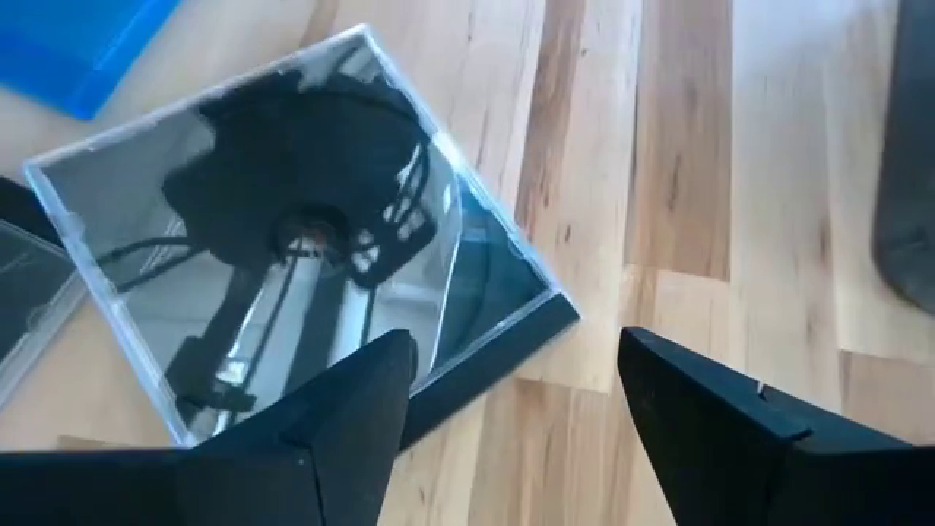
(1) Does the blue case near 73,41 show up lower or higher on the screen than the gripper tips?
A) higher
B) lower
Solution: A
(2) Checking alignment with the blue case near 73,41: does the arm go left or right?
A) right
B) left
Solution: B
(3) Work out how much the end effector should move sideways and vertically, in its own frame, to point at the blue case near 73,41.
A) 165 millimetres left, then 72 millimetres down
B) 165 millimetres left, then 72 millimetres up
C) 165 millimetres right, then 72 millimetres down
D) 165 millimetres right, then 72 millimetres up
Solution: B
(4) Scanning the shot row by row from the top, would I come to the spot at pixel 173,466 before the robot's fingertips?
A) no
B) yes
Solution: A
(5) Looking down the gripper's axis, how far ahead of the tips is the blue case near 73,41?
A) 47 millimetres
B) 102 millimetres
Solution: B
